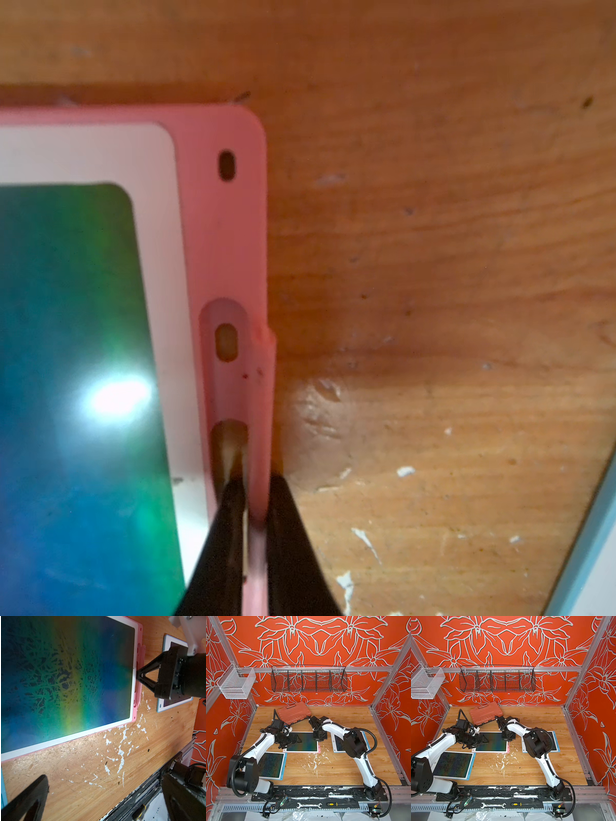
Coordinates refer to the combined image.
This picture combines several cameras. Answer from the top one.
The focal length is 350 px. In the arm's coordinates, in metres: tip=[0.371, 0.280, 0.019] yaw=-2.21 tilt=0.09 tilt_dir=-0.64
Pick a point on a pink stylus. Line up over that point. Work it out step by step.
Pink stylus: at (261, 422)
Going straight down, the gripper lands at: (260, 499)
Error right in the image ≈ 0.000 m
Error up in the image ≈ 0.027 m
Image right, in the arm's axes = (cos(yaw), sin(yaw)) = (cos(-2.21), sin(-2.21)) = (-0.597, -0.803)
Image up, in the arm's axes = (-sin(yaw), cos(yaw)) = (0.803, -0.597)
Move = error right * image right + error up * image up = 0.000 * (-0.597, -0.803) + 0.027 * (0.803, -0.597) = (0.022, -0.016) m
New position = tip + move = (0.371, 0.280) + (0.022, -0.016) = (0.393, 0.264) m
Length of the move = sqrt(0.022^2 + (-0.016)^2) = 0.027 m
Already lined up (within 0.02 m)? 0.027 >= 0.02, so no
